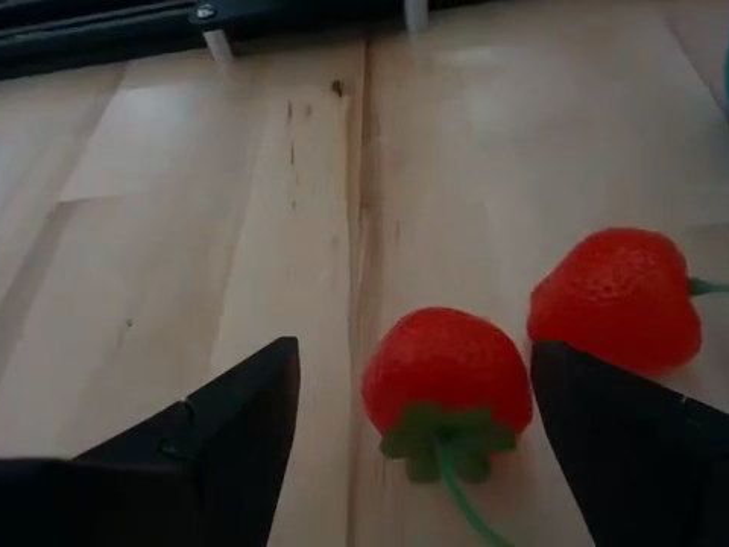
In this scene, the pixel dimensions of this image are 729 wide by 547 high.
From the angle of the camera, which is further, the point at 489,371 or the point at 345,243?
the point at 345,243

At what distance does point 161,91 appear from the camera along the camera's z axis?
0.267 m

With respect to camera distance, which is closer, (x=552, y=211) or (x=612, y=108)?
(x=552, y=211)

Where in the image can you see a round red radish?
(448,369)

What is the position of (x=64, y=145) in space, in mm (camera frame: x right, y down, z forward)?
(-154, -66, 253)

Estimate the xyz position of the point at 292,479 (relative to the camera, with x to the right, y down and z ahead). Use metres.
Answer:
(-0.019, 0.055, 0.132)

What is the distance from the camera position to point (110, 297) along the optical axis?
184mm

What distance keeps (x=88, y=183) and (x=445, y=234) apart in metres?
0.169

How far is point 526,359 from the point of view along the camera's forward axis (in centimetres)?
13.8

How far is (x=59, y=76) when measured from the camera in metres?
0.300

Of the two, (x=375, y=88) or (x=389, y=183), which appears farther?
(x=375, y=88)

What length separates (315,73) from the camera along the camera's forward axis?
0.818ft

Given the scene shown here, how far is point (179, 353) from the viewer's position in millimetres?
163

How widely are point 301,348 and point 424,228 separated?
6.1cm

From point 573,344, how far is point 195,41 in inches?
10.56

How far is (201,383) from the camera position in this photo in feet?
0.507

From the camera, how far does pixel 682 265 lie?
4.57 inches

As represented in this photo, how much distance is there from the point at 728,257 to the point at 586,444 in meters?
0.102
